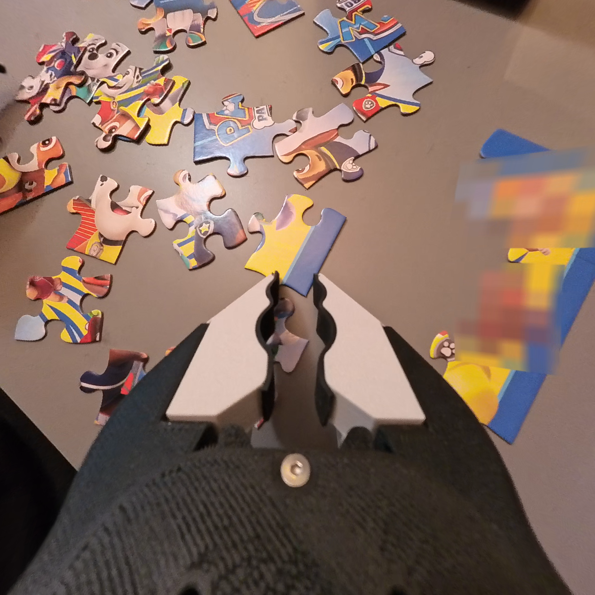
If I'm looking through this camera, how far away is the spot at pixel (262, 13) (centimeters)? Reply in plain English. Relative to the camera, the spot at pixel (262, 13) sits at a depth of 20.1cm.
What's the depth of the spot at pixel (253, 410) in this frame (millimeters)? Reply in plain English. From the lens, the spot at pixel (253, 410) is about 70mm away.
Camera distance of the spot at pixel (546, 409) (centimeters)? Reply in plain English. Along the camera's viewing axis, the spot at pixel (546, 409) is 13.3cm out.
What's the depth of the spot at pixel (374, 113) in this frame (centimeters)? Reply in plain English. The range from the camera to the spot at pixel (374, 113) is 17.7cm.
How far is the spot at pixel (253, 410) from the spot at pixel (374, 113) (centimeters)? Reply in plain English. Measured in 3D, the distance from the spot at pixel (253, 410) to the spot at pixel (374, 113) is 20.5cm.
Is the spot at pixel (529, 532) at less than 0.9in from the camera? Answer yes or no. No
